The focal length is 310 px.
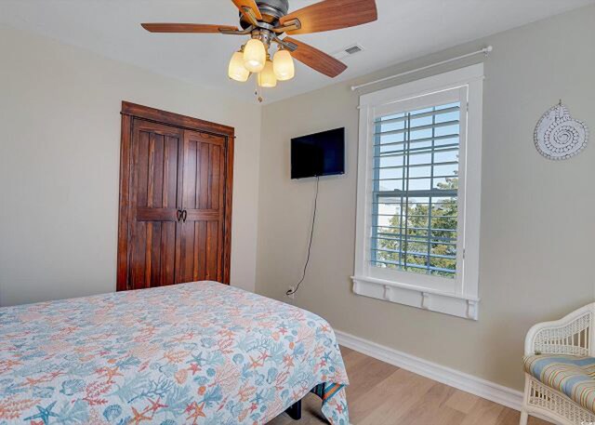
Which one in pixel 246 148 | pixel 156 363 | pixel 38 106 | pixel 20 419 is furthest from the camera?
pixel 246 148

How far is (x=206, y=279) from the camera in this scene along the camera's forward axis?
11.3ft

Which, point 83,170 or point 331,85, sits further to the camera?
point 331,85

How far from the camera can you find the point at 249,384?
4.49ft

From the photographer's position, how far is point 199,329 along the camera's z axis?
1.50 meters

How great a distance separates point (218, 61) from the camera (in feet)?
9.13

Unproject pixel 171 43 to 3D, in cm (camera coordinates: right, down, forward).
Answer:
(-100, -134, 250)

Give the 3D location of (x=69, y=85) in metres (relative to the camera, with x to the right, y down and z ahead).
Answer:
(-1.84, -1.03, 2.54)

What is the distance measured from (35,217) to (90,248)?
0.45 meters

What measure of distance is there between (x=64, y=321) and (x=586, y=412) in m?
2.47

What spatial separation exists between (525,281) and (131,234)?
10.3 ft

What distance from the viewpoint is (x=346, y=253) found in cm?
301

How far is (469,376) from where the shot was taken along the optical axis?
2.25 m

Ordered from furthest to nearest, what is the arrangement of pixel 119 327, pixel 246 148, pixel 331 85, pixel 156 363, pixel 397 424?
pixel 246 148 > pixel 331 85 > pixel 397 424 > pixel 119 327 > pixel 156 363

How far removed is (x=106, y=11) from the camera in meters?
2.09

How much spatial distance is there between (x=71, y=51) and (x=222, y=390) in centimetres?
282

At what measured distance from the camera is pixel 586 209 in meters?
1.86

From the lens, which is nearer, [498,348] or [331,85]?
[498,348]

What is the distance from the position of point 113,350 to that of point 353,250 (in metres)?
2.11

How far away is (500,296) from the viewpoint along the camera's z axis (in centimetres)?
215

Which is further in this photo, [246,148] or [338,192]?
[246,148]

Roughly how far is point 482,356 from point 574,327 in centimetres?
62

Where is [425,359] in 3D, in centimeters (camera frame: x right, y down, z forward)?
(101, 116, 247)
